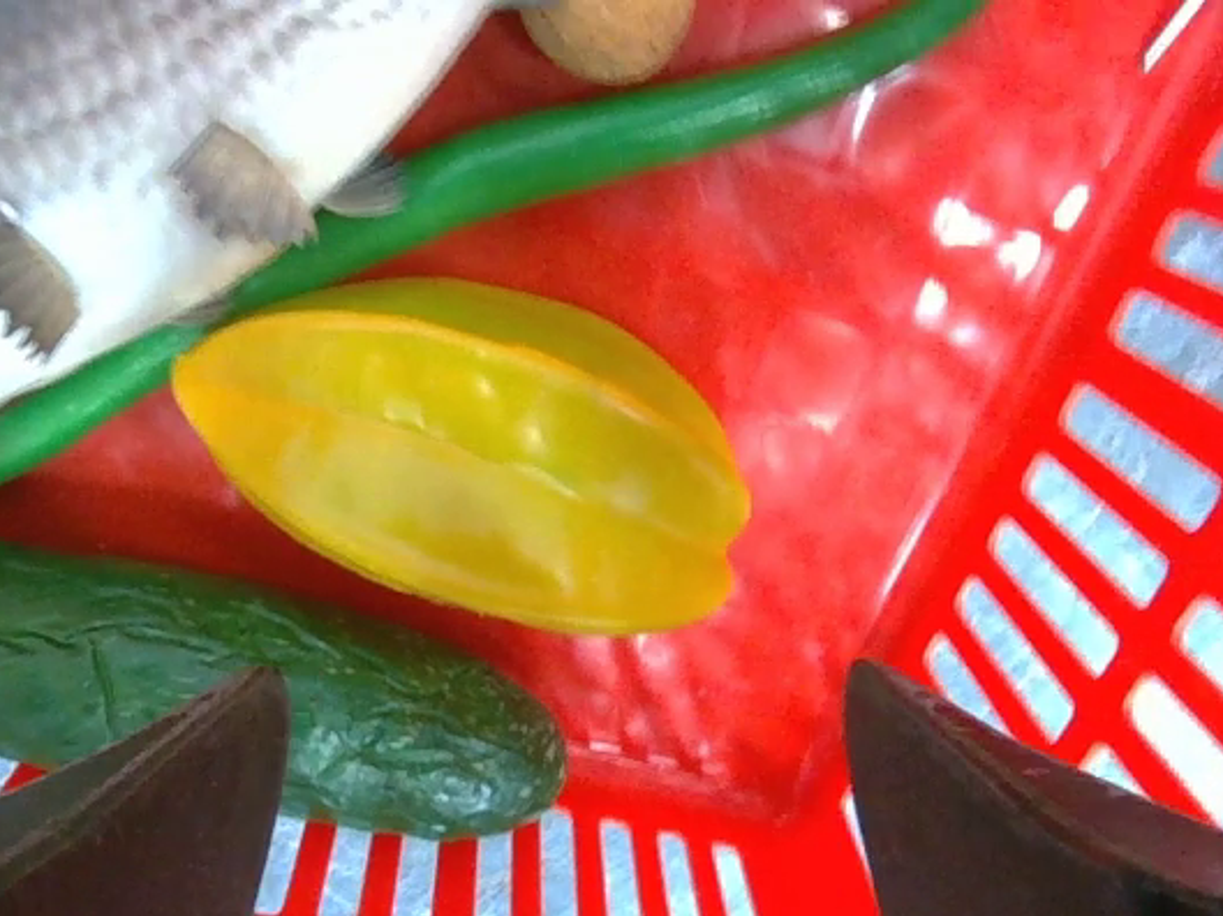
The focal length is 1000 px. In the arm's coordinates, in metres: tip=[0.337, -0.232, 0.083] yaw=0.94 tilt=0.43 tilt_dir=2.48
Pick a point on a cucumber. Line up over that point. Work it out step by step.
Cucumber: pixel (89, 671)
Where the gripper would land: (561, 603)
Offset right in the picture ≈ -0.087 m
Offset up in the picture ≈ -0.015 m
Picture right, in the arm's axes = (cos(yaw), sin(yaw)) = (cos(0.94), sin(0.94)) = (0.590, 0.808)
Picture up, in the arm's axes = (-sin(yaw), cos(yaw)) = (-0.808, 0.590)
Move = offset right × picture right + offset up × picture up = -0.087 × (0.590, 0.808) + (-0.015) × (-0.808, 0.590) = (-0.039, -0.079) m
Goal = tip + move = (0.337, -0.232) + (-0.039, -0.079) = (0.298, -0.311) m
Distance to move = √((-0.039)² + (-0.079)²) = 0.088 m
Already lined up (within 0.02 m)? 0.088 ≥ 0.02, so no
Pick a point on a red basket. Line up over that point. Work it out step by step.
Red basket: pixel (1198, 463)
Where the gripper would land: (561, 603)
Offset right in the picture ≈ 0.103 m
Offset up in the picture ≈ 0.025 m
Picture right, in the arm's axes = (cos(yaw), sin(yaw)) = (cos(0.94), sin(0.94)) = (0.590, 0.808)
Picture up, in the arm's axes = (-sin(yaw), cos(yaw)) = (-0.808, 0.590)
Move = offset right × picture right + offset up × picture up = 0.103 × (0.590, 0.808) + 0.025 × (-0.808, 0.590) = (0.041, 0.098) m
Goal = tip + move = (0.337, -0.232) + (0.041, 0.098) = (0.378, -0.134) m
Distance to move = √(0.041² + 0.098²) = 0.106 m
Already lined up (within 0.02 m)? 0.106 ≥ 0.02, so no
